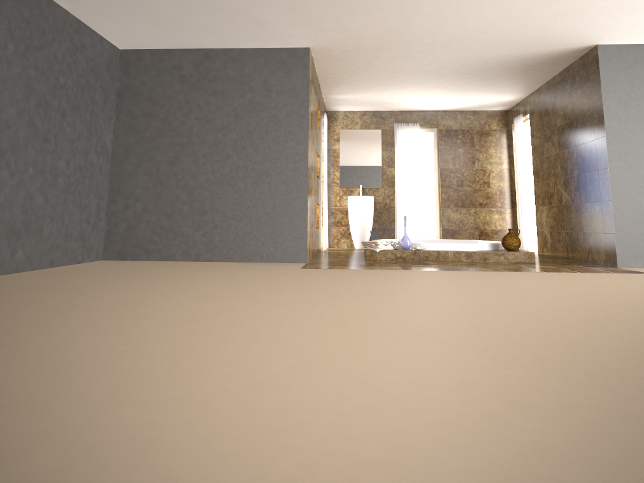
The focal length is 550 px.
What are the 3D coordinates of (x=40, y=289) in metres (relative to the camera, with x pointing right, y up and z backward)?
(-1.84, -0.30, -3.75)

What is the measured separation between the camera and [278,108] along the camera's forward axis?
247 inches

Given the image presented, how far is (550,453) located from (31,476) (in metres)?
0.98

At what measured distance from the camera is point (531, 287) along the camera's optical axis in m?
4.16

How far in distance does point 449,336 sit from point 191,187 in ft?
15.0

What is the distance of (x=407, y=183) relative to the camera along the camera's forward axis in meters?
9.97

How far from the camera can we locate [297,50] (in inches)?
246

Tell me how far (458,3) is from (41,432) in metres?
4.80

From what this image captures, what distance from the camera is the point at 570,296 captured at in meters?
3.68

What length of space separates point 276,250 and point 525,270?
2.62 m

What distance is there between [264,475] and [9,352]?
1.33 m

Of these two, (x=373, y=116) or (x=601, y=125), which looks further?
(x=373, y=116)

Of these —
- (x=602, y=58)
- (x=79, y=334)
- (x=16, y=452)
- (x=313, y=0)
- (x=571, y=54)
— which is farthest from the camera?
(x=571, y=54)

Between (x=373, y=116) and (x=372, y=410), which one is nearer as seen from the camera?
(x=372, y=410)

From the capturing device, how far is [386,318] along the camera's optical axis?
2.80m

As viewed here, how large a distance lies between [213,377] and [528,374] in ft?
3.11

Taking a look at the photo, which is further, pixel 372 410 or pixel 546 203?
pixel 546 203

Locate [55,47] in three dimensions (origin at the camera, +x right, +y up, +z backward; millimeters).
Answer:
(-2560, 1821, -4989)

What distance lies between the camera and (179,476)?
1108 millimetres

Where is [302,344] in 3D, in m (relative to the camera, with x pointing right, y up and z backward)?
(-0.07, -0.37, -2.20)

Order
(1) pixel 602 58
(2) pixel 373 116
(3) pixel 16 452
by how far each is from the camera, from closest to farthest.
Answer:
(3) pixel 16 452 < (1) pixel 602 58 < (2) pixel 373 116

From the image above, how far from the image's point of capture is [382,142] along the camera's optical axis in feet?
32.8

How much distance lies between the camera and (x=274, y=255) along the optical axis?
20.8ft
